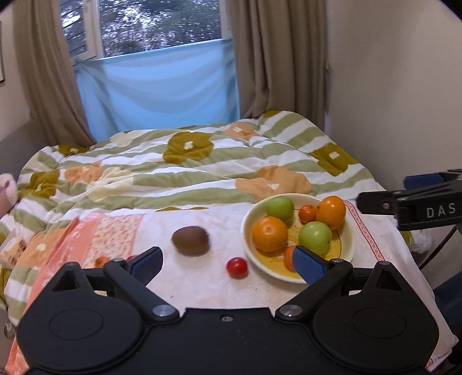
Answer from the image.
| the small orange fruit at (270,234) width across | 0.058 m |
